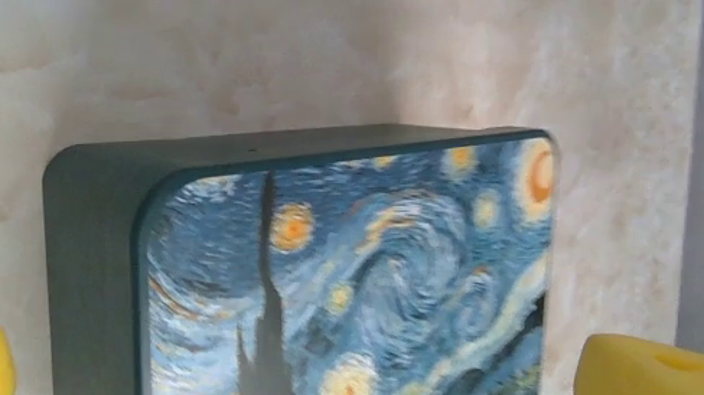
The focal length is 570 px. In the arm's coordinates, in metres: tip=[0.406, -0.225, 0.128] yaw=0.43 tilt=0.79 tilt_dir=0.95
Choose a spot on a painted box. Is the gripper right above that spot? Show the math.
Painted box: pixel (302, 312)
Where the gripper would land: (183, 299)
Offset right in the image ≈ 0.034 m
Offset up in the image ≈ -0.010 m
Image right, in the arm's axes = (cos(yaw), sin(yaw)) = (cos(0.43), sin(0.43)) = (0.909, 0.417)
Image up, in the arm's axes = (-sin(yaw), cos(yaw)) = (-0.417, 0.909)
Move = offset right × image right + offset up × image up = 0.034 × (0.909, 0.417) + (-0.010) × (-0.417, 0.909) = (0.035, 0.005) m
New position = tip + move = (0.406, -0.225) + (0.035, 0.005) = (0.441, -0.220) m
Length of the move = √(0.035² + 0.005²) = 0.035 m
Lined up (within 0.02 m)? 0.035 ≥ 0.02, so no
